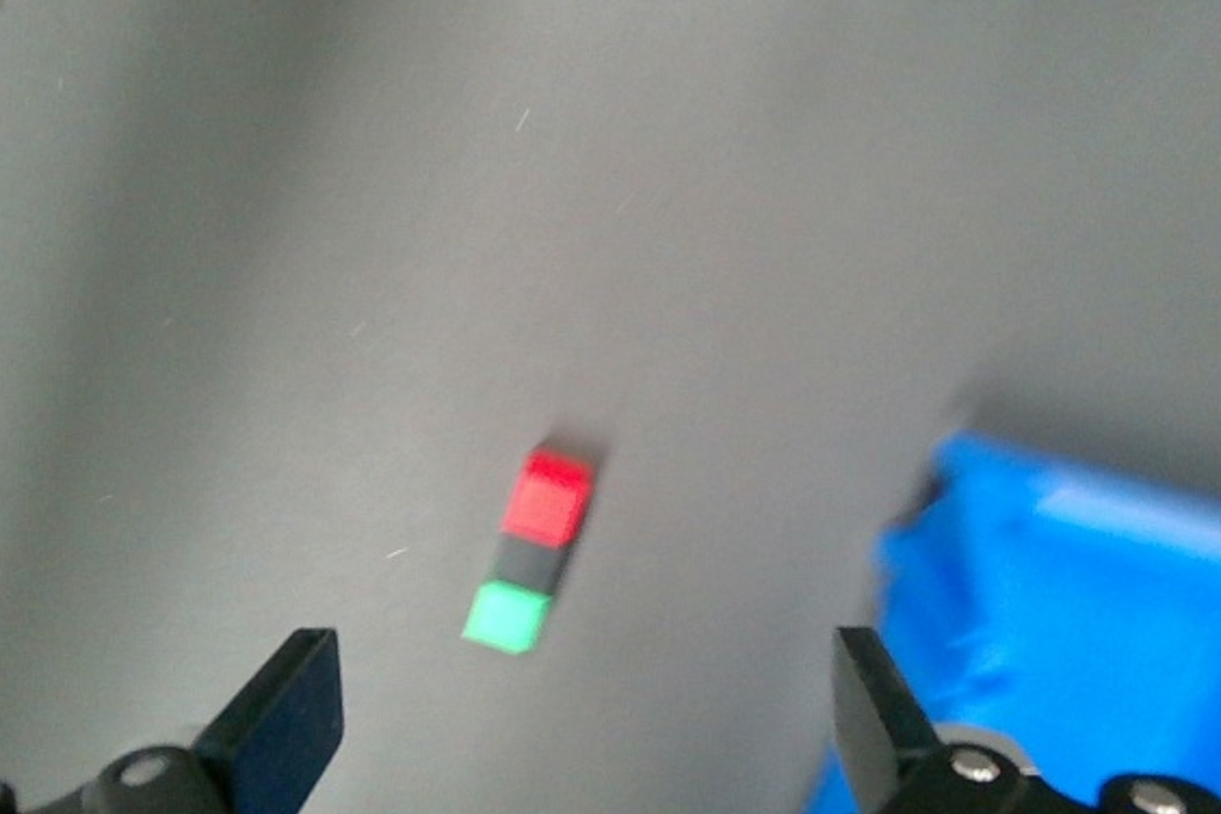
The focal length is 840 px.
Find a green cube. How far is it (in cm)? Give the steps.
Position in the image: (505, 613)
Opposite edges: (472, 605), (539, 628)
Size in pixels = sqrt((539 - 472)^2 + (628 - 605)^2) = 71 px
Physical size ≈ 4.2 cm
Depth = focal length * physical size / size in pixels = 840 * 4.2 / 71 = 49.7 cm
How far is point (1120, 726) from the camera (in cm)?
52.3
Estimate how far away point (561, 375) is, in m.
0.47
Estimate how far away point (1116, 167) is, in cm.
45.7
